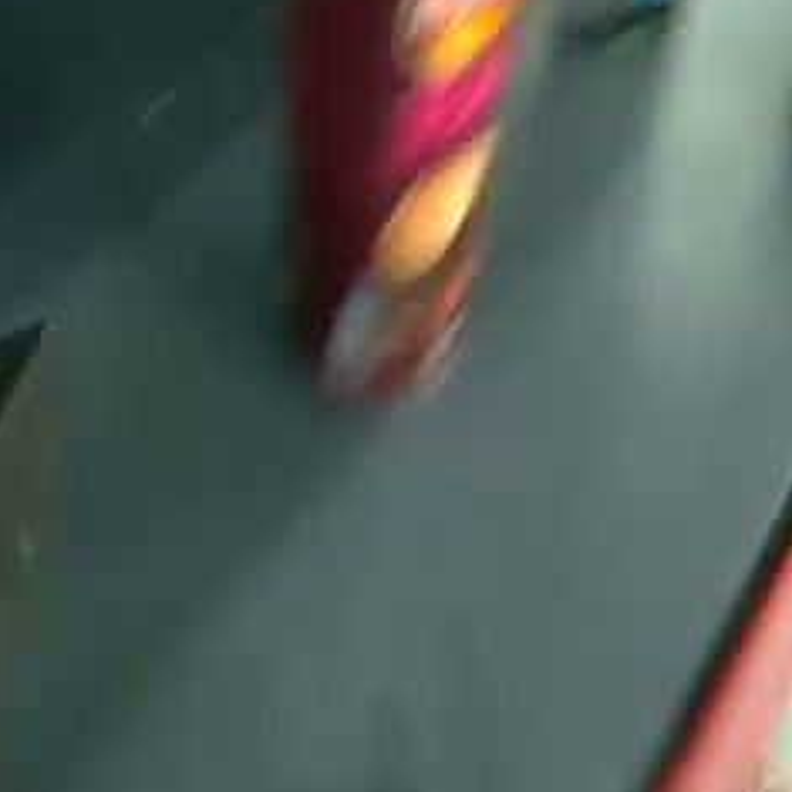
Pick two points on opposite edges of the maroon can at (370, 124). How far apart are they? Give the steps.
Real span ≈ 6.1 cm
Opposite edges: (291, 124), (497, 124)
Span in pixels = 497 − 291 = 206 px
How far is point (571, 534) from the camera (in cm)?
36.9
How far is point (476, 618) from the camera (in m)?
0.348
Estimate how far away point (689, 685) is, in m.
0.334
